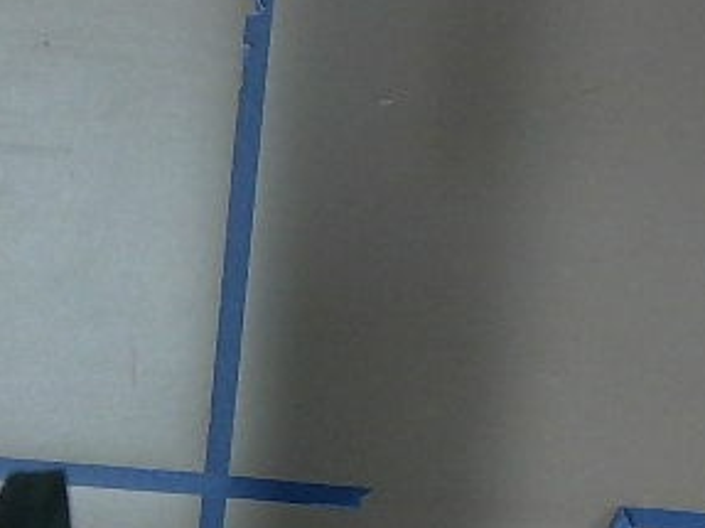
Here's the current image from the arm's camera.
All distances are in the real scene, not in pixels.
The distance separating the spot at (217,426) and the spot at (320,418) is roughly 4.2 cm.
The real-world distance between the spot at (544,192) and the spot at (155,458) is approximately 18.8 cm.
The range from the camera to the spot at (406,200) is 44.5 cm.
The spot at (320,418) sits 46.7 cm from the camera.
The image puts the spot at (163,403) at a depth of 46.1 cm.
